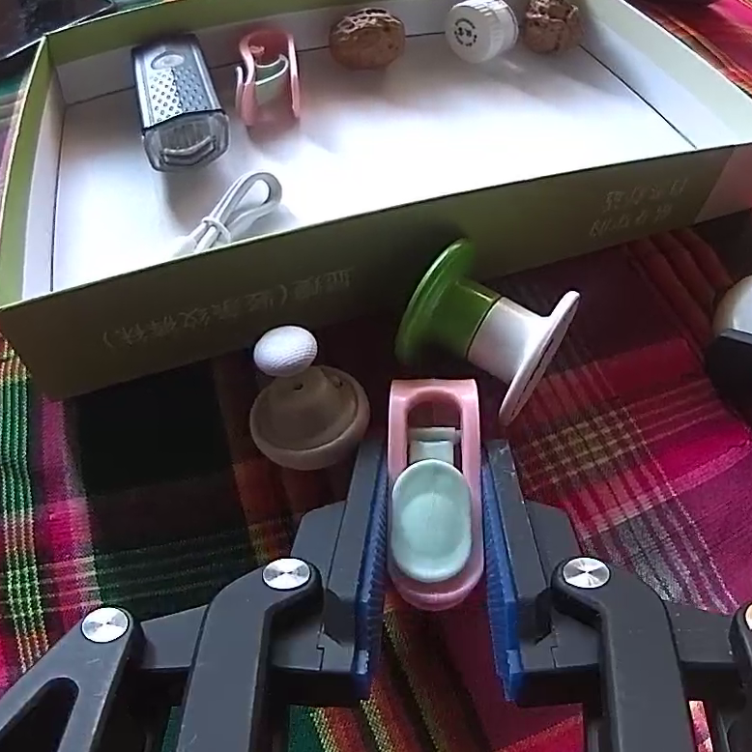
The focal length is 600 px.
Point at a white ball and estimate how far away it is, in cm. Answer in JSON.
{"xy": [286, 350], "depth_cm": 11.1}
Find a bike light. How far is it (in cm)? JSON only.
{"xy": [175, 101], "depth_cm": 16.7}
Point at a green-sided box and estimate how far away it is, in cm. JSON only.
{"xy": [334, 289], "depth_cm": 13.6}
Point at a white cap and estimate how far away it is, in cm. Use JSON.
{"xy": [481, 27], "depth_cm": 22.4}
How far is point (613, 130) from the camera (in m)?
0.220
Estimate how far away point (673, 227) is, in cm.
18.4
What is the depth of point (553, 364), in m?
0.151
